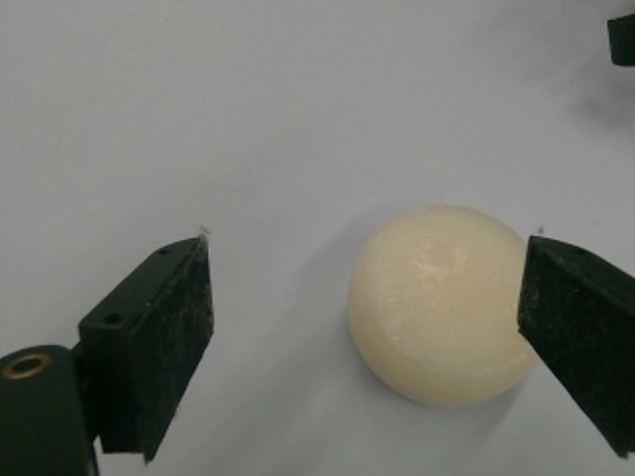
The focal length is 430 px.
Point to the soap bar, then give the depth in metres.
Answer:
(441,302), 0.136 metres

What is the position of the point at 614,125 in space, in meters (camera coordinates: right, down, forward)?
(0.162, -0.061, 0.231)

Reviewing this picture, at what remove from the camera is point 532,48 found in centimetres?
26.9

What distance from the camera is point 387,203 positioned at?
19.8 centimetres

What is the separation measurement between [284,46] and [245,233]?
134 mm

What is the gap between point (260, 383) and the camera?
15.4 cm

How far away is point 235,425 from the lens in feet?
0.480

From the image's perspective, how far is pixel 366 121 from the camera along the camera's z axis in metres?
0.226

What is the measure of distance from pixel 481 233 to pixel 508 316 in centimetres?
3.0

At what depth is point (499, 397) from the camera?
15.3 cm

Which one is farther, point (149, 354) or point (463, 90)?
point (463, 90)

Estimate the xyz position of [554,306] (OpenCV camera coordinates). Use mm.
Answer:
(48, 14, 86)

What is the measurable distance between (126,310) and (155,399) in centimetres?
1.6

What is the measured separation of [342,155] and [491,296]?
105 millimetres

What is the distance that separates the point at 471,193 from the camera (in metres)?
0.203

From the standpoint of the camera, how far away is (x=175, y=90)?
0.773 feet

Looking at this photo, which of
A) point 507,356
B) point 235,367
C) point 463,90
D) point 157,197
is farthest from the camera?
point 463,90

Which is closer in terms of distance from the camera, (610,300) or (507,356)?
(610,300)
